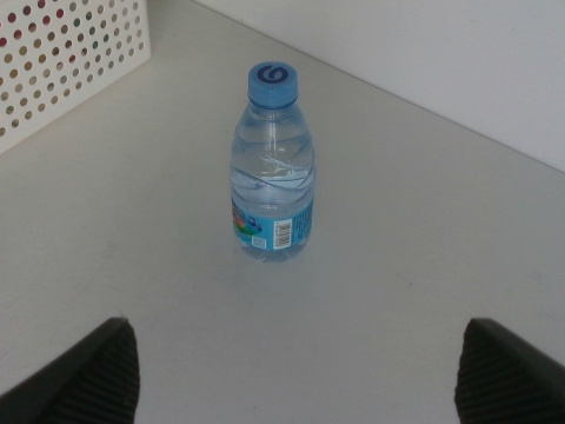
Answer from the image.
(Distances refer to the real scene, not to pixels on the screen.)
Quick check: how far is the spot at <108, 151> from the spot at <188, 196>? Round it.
The 3D distance between the spot at <108, 151> and the spot at <188, 196> comes to 11 centimetres.
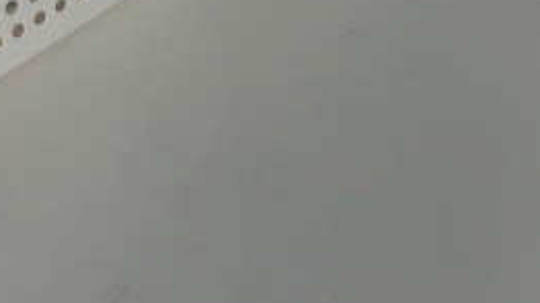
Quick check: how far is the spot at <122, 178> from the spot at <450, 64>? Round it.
The 3D distance between the spot at <122, 178> and the spot at <450, 64> comes to 21 centimetres.
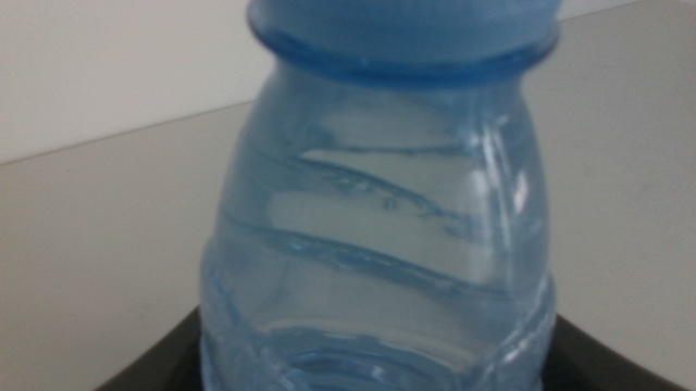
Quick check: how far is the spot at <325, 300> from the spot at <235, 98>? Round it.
The 3D distance between the spot at <325, 300> and the spot at <235, 98> comes to 19 centimetres.
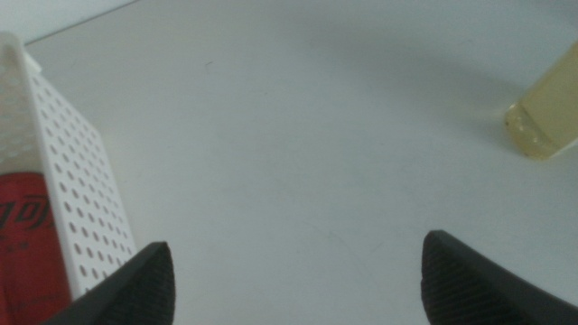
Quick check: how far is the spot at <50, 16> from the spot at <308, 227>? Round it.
The 3D distance between the spot at <50, 16> and the spot at <308, 227> comes to 38 centimetres.
